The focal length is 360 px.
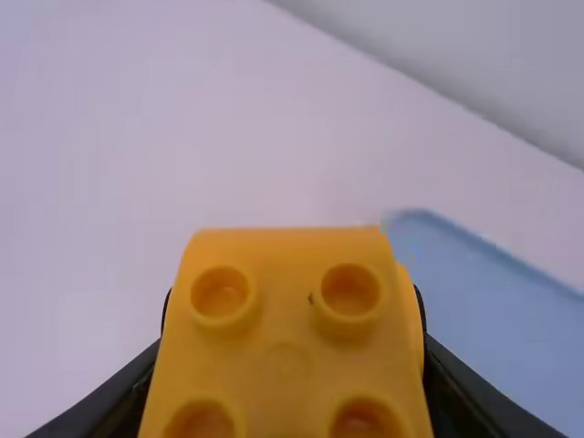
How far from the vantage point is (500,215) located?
298 millimetres

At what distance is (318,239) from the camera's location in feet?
0.237

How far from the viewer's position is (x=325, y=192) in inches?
10.27

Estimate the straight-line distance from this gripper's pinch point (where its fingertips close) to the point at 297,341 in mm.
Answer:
38

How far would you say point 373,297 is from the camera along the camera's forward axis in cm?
6.3

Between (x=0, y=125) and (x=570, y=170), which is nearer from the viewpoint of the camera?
(x=0, y=125)

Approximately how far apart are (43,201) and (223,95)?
141mm

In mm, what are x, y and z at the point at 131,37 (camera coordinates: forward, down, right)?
(269, -141, -122)

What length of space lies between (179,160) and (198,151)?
1.5cm

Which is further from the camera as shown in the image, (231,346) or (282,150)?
(282,150)

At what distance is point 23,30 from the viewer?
246mm

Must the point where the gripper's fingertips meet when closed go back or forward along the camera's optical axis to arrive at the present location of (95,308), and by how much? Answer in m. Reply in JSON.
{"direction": "forward", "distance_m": 0.098}

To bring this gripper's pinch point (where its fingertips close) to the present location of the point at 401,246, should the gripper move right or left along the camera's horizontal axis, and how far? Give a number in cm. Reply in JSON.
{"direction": "right", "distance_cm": 7.6}

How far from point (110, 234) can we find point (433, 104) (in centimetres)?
29.3

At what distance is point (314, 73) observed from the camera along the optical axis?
30.6 cm

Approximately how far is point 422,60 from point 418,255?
0.202m

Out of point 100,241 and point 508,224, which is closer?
point 100,241

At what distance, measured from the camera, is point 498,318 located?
254 millimetres

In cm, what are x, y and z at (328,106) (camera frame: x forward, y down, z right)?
(29.5, -9.7, 2.9)

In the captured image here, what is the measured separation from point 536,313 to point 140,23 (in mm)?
374

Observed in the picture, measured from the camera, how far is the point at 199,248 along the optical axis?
0.234 ft

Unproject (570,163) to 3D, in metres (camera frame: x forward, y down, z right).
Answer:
(0.359, -0.060, 0.282)

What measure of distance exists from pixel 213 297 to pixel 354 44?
1.160 ft

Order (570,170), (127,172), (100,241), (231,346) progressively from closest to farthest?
(231,346)
(100,241)
(127,172)
(570,170)

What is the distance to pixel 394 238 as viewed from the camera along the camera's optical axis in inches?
10.11

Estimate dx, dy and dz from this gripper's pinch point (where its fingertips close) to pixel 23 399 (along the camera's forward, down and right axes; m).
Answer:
(0.075, 0.049, -0.130)

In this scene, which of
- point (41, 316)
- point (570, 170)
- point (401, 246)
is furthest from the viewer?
point (570, 170)
